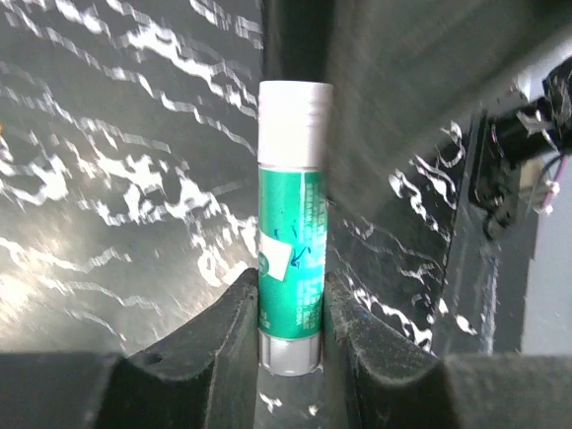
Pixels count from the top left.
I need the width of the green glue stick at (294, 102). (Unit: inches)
0.7 inches or so.
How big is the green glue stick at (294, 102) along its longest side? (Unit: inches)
Looks like 3.1 inches.
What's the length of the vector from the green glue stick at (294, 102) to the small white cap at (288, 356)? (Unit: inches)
Estimated: 2.7 inches.
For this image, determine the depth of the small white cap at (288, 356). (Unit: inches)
The camera is 4.7 inches from the small white cap at (288, 356).
